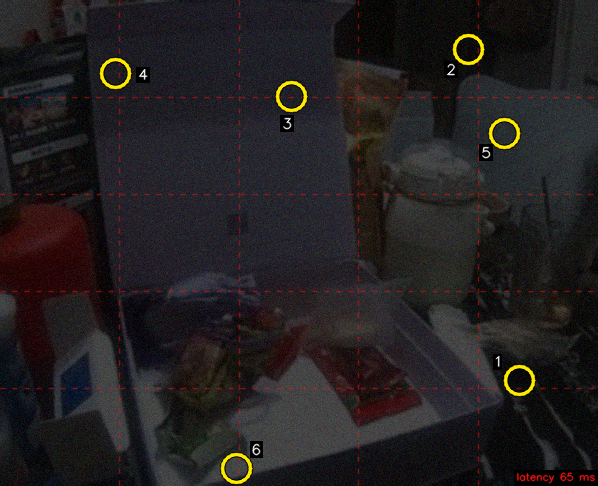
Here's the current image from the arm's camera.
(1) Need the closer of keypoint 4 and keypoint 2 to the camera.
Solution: Closer: keypoint 4
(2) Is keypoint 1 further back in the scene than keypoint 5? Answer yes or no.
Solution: no
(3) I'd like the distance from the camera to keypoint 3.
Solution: Close to 47.6 centimeters.
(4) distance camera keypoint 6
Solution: Its depth is about 33.2 centimeters.
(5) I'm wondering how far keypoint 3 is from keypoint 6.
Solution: Close to 32.0 centimeters.
